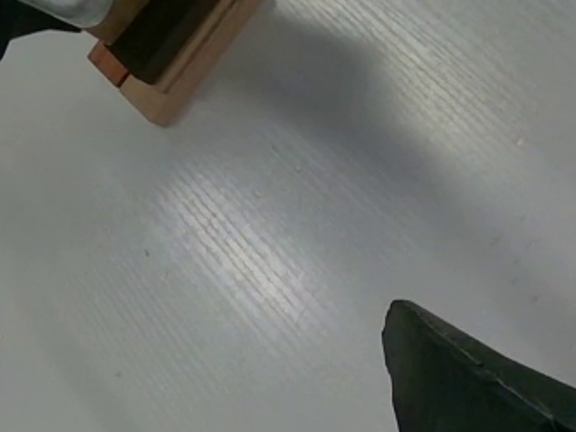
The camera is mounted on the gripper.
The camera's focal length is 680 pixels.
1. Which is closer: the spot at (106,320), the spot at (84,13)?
spot at (84,13)
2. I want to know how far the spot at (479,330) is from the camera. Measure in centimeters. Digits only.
29.8
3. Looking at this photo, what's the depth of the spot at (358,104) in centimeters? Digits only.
32.7
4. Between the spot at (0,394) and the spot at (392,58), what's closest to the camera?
spot at (392,58)
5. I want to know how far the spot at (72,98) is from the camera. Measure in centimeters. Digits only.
39.2
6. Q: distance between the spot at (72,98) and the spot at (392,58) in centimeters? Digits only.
18.8
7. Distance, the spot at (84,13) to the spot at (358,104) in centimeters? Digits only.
17.9
